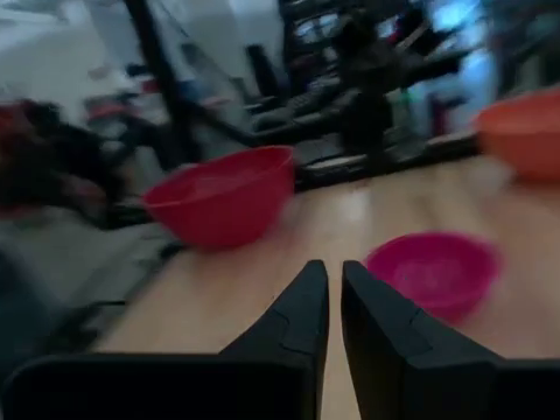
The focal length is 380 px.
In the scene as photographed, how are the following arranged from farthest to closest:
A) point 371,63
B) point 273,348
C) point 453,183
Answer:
point 453,183, point 371,63, point 273,348

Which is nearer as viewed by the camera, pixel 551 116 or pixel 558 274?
pixel 558 274

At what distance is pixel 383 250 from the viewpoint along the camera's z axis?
1.194 ft

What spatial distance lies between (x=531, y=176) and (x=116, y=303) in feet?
1.942

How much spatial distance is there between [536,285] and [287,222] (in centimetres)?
38.2

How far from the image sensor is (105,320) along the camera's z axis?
48.6 cm

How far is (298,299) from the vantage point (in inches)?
3.12

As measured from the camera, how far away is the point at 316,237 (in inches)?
21.67

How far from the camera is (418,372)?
56mm

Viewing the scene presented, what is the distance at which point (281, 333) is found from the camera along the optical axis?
0.211 ft

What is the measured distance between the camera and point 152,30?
683mm

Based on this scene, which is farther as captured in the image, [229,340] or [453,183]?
[453,183]

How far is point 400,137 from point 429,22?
9.64 inches

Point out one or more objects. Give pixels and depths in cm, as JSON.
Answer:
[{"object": "magenta bowl", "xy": [432, 267], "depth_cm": 36.1}]

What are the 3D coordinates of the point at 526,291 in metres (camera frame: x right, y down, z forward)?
(0.216, 0.071, 0.320)

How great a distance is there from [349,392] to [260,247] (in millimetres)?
312

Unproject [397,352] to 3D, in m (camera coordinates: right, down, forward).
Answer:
(0.020, 0.024, 0.063)

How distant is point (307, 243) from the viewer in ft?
1.764
